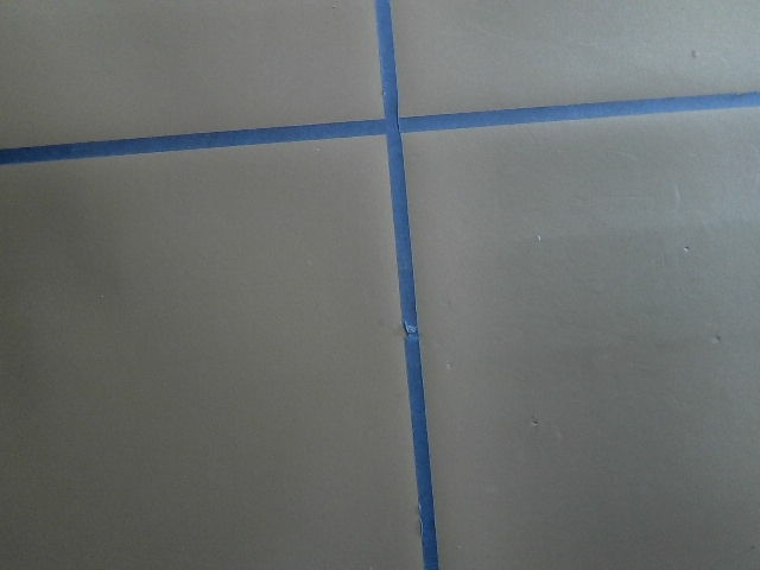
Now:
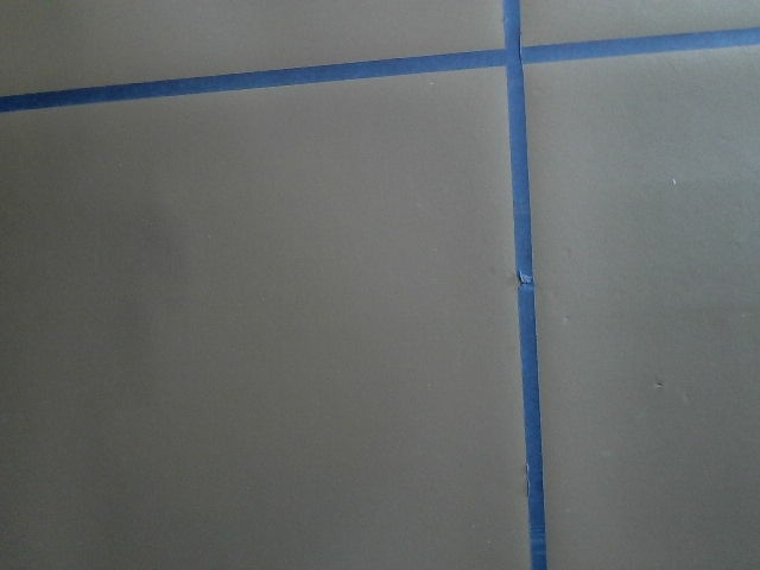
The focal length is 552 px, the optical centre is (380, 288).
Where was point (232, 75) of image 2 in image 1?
[124, 140]
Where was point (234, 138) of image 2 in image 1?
[127, 200]
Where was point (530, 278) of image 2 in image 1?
[414, 328]
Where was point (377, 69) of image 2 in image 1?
[266, 136]
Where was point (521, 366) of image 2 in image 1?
[410, 411]
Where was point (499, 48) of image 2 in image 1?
[379, 118]
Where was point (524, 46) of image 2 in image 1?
[401, 117]
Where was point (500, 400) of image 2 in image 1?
[392, 445]
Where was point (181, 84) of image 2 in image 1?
[73, 149]
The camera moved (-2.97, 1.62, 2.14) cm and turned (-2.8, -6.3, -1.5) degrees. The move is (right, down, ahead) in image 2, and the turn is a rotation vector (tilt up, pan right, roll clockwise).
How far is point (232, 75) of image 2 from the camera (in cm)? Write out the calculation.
Match in image 1: (124, 140)
Lens distortion: small
Without the rotation = (124, 140) rotated by (2.8, 6.3, 1.5) degrees = (196, 112)
Disparity in y = 112 − 75 = 37 px
Pixels from centre = 112 − 288 = -176 px
Depth = (focal length × move down − pixels from centre × move ahead) / disparity = (552 × 1.62 − (-176) × 2.14) / 37 = (894.24 − (-376.64)) / 37 = 1270.88 / 37 = 34.3 cm
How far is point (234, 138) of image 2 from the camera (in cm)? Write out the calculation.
Match in image 1: (127, 200)
Lens distortion: small
Without the rotation = (127, 200) rotated by (2.8, 6.3, 1.5) degrees = (198, 171)
Disparity in x = 198 − 234 = -36 px
Pixels from centre = 198 − 380 = -182 px
Depth = (focal length × move right − pixels from centre × move ahead) / disparity = (552 × (-2.97) − (-182) × 2.14) / (-36) = (-1639.44 − (-389.48)) / (-36) = -1249.96 / (-36) = 34.7 cm
